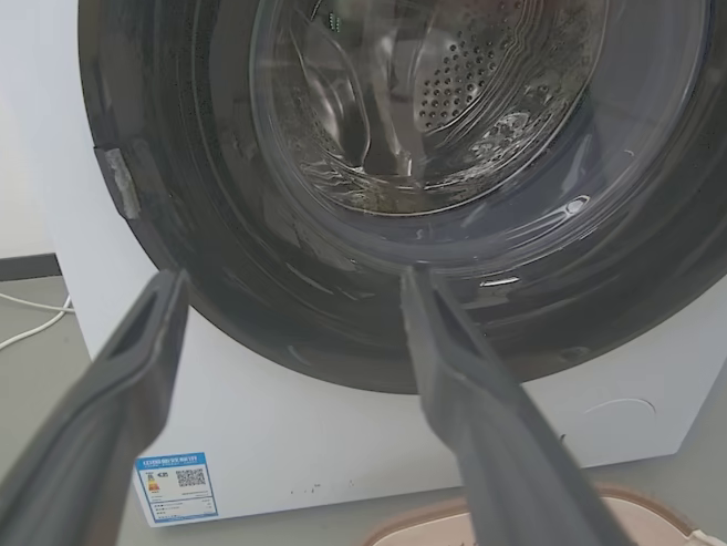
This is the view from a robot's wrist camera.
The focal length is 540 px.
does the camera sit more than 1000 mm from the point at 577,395 No
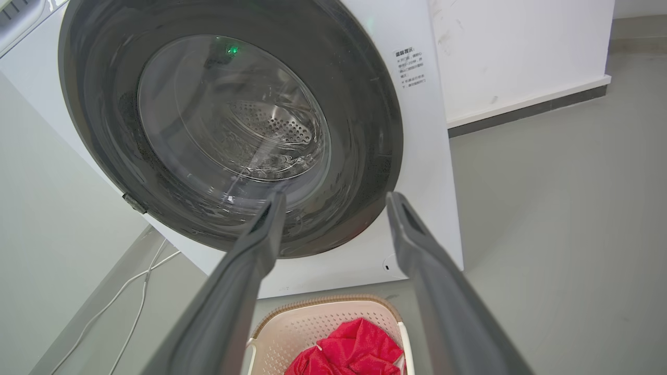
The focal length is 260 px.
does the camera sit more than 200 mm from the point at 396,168 Yes
